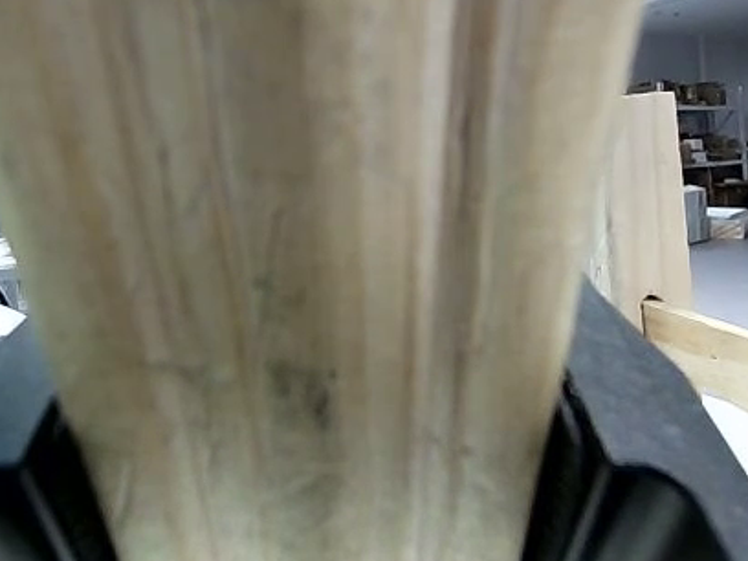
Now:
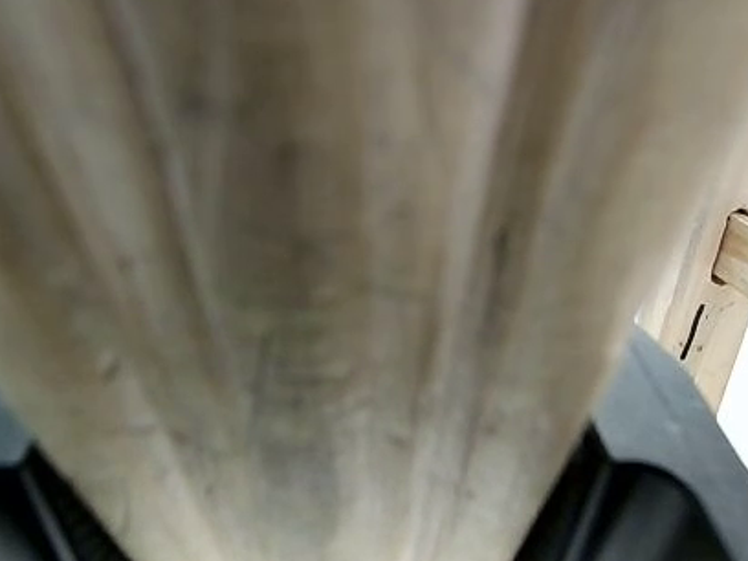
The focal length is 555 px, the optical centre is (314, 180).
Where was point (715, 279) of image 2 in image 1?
hidden
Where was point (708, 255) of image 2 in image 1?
hidden
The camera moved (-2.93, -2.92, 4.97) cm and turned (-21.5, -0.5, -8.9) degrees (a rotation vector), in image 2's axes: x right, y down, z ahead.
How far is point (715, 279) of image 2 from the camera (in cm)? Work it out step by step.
Match in image 1: hidden, so can't triangulate
Depth by eye ≈ 24.2 cm
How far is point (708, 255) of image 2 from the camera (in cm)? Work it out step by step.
Match in image 1: hidden, so can't triangulate
Depth by eye ≈ 23.6 cm
